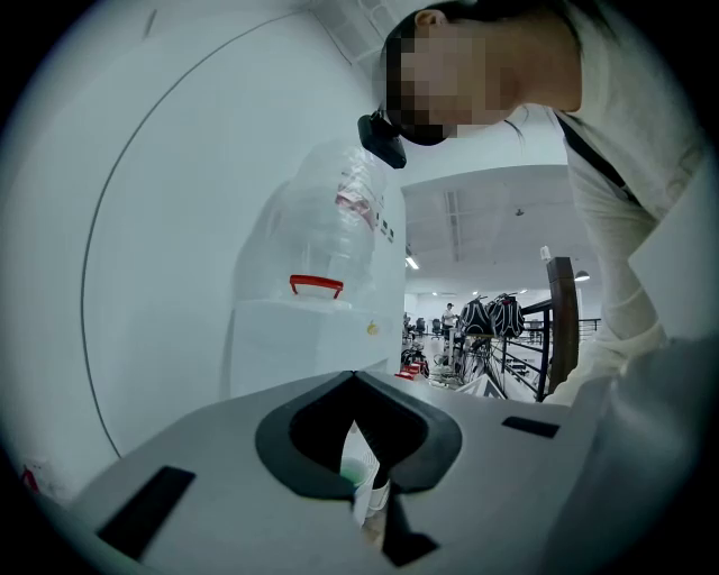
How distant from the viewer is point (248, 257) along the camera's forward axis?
386mm

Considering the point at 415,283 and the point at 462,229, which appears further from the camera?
the point at 415,283

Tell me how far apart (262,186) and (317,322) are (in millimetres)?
428

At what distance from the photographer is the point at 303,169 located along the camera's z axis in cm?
39.9

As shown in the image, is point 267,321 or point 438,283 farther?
point 438,283

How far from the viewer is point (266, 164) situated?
0.40 metres

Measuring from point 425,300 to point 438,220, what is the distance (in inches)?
123.42

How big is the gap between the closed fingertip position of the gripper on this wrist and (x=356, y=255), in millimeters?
314

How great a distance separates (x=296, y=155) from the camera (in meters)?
0.48

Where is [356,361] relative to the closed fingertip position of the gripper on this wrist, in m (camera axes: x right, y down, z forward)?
(-0.010, 0.080, 0.175)

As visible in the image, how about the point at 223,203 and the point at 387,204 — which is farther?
the point at 387,204

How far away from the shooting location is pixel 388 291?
1.19 m

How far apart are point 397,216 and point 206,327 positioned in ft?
4.85

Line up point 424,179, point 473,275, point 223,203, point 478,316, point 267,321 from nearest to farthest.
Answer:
point 267,321 → point 223,203 → point 424,179 → point 478,316 → point 473,275

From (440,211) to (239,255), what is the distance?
4.18 meters

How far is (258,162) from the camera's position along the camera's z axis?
0.38 meters

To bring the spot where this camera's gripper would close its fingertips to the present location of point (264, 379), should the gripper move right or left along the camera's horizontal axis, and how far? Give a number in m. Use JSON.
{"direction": "left", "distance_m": 0.175}

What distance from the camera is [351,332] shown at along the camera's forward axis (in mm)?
273

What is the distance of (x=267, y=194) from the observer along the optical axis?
416 millimetres

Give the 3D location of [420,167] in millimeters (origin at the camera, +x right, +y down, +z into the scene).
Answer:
(689, -1296, 1571)

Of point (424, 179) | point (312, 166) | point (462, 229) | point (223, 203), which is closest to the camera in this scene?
point (223, 203)

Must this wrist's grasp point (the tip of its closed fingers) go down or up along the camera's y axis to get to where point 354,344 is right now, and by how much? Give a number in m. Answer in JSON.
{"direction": "down", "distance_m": 0.047}

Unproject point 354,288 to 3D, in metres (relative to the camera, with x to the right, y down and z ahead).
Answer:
(-0.009, 0.006, 0.416)

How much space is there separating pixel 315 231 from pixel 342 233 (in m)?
0.06

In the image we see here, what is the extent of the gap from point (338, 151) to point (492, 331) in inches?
88.75

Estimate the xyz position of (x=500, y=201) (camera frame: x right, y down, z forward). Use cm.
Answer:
(302.0, -178.9, 273.0)

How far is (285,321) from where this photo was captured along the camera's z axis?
25.3 centimetres
